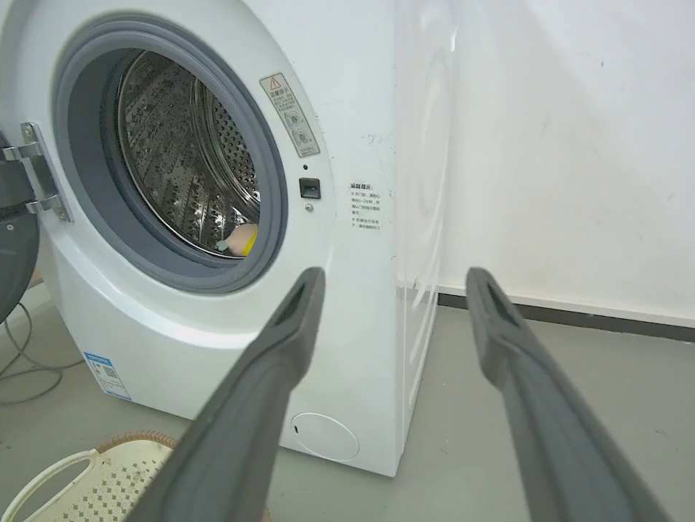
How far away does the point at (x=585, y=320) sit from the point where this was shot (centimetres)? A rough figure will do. 83 centimetres
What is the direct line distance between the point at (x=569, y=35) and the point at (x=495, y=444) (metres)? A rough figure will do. 0.77 metres
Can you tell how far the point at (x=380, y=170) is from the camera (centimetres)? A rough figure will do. 33 centimetres
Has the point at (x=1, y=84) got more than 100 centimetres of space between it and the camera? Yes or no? no
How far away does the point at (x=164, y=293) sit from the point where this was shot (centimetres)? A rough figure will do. 57 centimetres
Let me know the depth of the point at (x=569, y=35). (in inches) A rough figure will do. 24 inches
